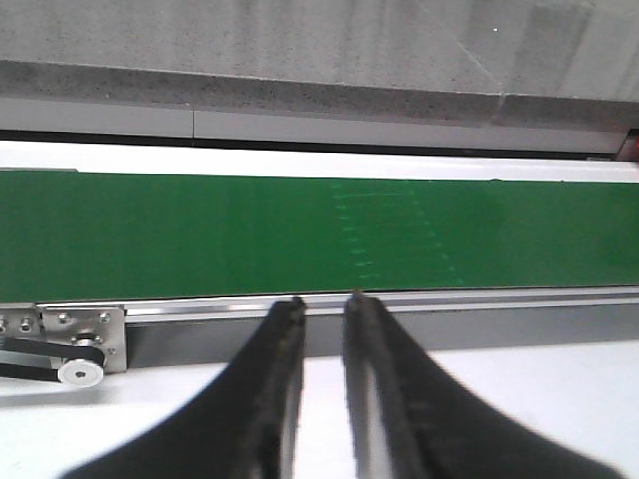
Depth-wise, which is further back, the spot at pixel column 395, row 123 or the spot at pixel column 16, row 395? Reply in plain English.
The more distant is the spot at pixel column 395, row 123.
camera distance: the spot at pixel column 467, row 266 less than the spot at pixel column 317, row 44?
yes
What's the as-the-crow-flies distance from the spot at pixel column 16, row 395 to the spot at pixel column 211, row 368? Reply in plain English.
Just about 13 cm.
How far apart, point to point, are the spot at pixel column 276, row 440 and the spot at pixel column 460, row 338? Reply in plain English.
Approximately 43 cm.
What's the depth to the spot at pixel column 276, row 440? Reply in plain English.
That's 8 cm.
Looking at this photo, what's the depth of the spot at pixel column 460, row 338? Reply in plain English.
It's about 48 cm away.
